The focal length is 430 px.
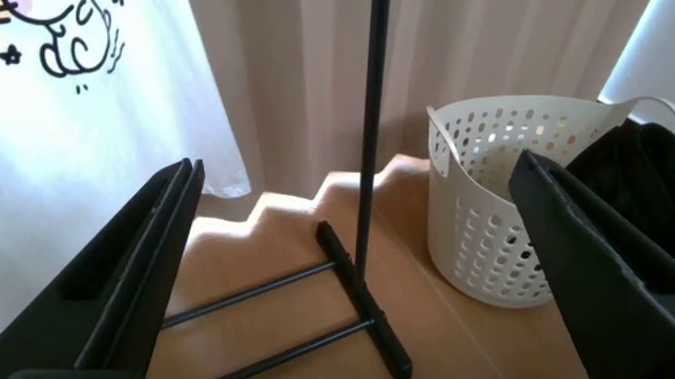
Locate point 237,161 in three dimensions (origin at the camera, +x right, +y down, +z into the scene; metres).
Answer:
(-0.161, -0.046, 0.688)

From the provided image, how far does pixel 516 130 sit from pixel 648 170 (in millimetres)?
371

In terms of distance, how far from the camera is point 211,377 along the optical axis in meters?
0.817

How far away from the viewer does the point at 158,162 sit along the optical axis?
586 millimetres

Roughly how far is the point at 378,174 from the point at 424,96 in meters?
0.280

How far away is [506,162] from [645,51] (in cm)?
58.3

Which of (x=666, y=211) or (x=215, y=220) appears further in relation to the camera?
(x=215, y=220)

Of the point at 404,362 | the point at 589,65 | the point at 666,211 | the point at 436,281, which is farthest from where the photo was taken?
the point at 589,65

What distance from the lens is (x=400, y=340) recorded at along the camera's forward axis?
87.8 cm

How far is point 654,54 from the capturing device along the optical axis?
1214 mm

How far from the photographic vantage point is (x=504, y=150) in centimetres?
104.5

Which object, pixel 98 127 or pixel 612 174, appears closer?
pixel 98 127

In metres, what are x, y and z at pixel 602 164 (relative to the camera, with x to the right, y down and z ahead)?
(0.439, -0.043, 0.720)

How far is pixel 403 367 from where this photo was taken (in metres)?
0.809

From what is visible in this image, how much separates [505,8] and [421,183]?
1.607 feet

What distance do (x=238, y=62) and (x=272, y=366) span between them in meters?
0.585

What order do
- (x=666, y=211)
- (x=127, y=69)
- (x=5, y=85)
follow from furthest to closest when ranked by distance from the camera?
(x=666, y=211) > (x=127, y=69) > (x=5, y=85)

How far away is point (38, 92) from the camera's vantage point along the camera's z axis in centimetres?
36.7

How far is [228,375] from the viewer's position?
80.6 centimetres

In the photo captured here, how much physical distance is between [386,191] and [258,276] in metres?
0.433

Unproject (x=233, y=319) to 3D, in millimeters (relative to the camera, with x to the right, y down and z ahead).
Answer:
(-222, 276, 907)

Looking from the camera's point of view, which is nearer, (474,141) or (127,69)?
(127,69)

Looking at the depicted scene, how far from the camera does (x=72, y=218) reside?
1.395 ft
